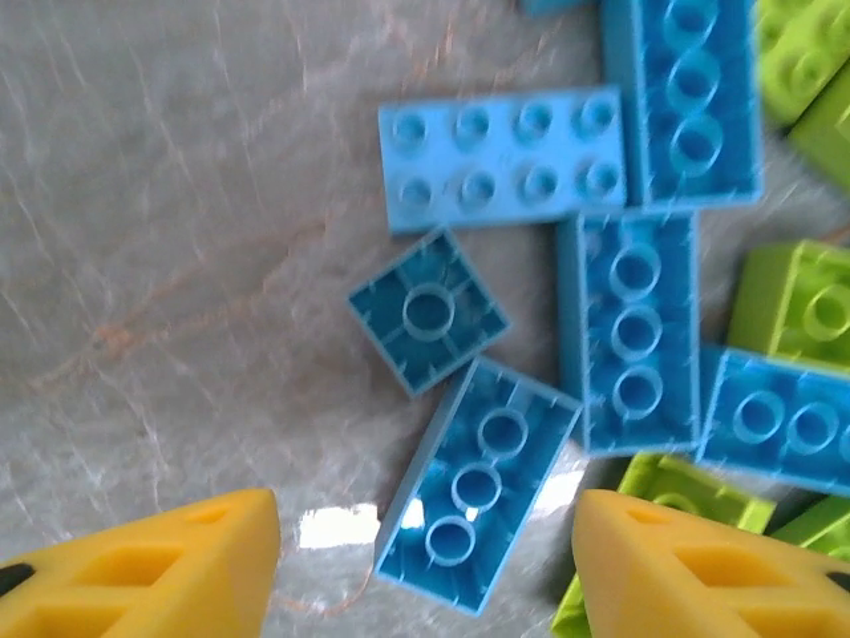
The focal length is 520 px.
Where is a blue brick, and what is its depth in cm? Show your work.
Location: (518, 158)
Endpoints: (384, 169), (621, 151)
Apparent size = sqrt((621 - 384)^2 + (169 - 151)^2) = 238 px
Real size: about 6.2 cm
Depth = focal length * real size / apparent size = 520 * 6.2 / 238 = 13.5 cm
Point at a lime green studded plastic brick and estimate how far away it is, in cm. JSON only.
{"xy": [668, 481], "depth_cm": 14.8}
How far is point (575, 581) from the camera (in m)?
0.153
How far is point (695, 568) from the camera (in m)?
0.071
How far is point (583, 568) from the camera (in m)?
0.089
